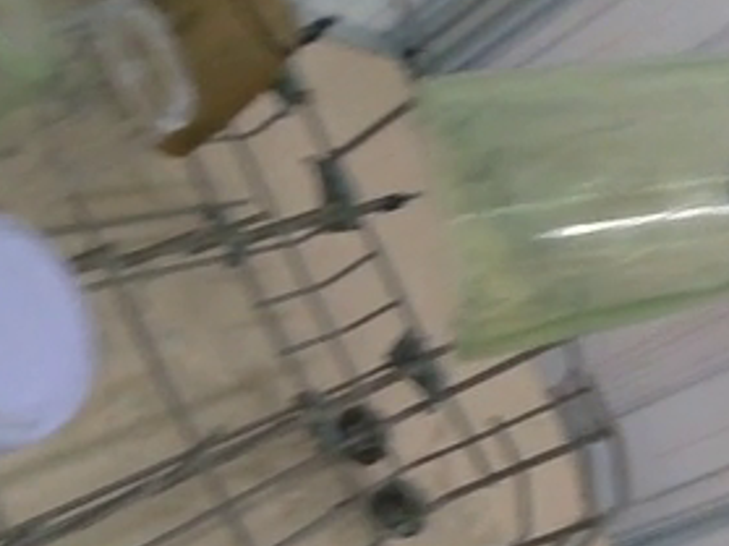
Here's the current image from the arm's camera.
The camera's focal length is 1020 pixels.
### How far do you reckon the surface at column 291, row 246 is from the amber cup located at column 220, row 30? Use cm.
20.6 cm.

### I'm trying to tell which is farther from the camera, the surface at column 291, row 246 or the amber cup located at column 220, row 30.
The surface at column 291, row 246.

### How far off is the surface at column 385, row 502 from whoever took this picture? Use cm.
58.4 cm.

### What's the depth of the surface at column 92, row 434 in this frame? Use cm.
46.9 cm.

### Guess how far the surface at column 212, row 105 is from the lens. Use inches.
18.9 in.

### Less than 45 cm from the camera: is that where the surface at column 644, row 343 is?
No.

